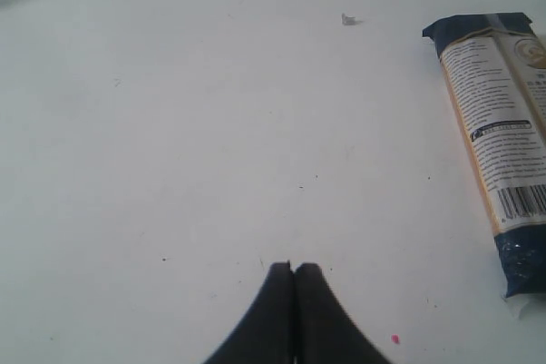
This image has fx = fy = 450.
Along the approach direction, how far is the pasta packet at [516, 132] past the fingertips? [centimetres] around 21.1 centimetres
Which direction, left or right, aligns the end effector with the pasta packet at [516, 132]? right
